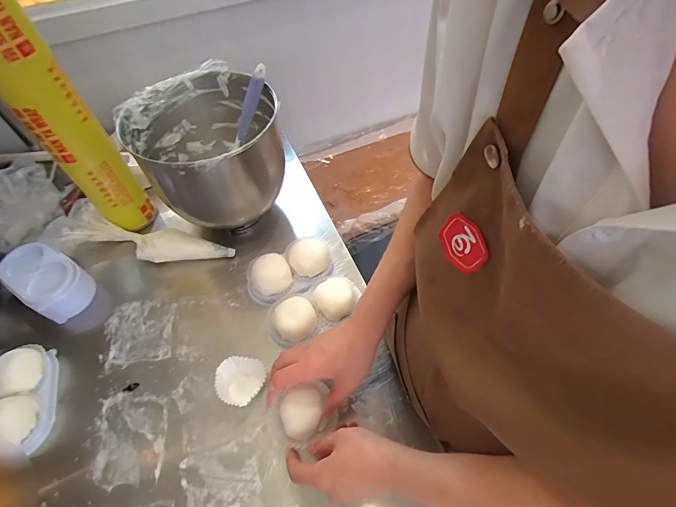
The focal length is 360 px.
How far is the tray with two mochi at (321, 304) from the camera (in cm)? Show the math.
Edge pixels: (273, 330), (357, 288)
Physical size ~ 14.1 cm
Size in pixels = sqrt((357 - 273)**2 + (330 - 288)**2) = 94 px
Distance from the camera = focal length * physical size / size in pixels = 360 * 14.1 / 94 = 54.0 cm
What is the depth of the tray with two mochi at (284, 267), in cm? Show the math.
Edge pixels: (248, 289), (329, 250)
Physical size ~ 14.6 cm
Size in pixels = sqrt((329 - 248)**2 + (289 - 250)**2) = 90 px
Distance from the camera = focal length * physical size / size in pixels = 360 * 14.6 / 90 = 58.4 cm
